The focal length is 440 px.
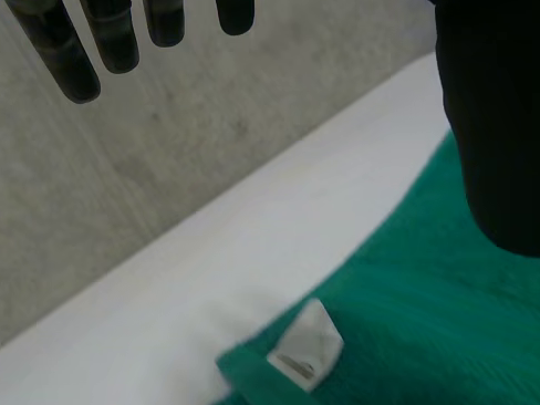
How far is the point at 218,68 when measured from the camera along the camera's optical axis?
670mm

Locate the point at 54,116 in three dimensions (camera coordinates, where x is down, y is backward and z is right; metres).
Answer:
(-0.113, -0.555, -0.283)

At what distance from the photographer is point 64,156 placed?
56.3 centimetres

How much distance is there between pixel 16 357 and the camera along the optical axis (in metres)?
0.491

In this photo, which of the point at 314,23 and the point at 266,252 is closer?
the point at 266,252

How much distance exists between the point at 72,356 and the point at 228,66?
0.464 meters

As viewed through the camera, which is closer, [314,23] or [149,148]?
[149,148]

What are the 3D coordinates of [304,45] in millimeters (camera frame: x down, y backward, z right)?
(-271, -749, 60)

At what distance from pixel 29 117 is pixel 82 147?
0.074m

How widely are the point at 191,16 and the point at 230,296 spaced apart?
0.437 meters

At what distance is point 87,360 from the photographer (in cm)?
43.0

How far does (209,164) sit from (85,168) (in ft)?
0.596

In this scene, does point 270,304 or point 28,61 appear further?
point 28,61

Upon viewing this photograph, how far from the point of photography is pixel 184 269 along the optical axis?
51.6 centimetres

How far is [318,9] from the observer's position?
0.761m

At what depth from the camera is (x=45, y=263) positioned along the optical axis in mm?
556

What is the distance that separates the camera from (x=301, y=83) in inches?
29.48

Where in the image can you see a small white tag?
[307,343]
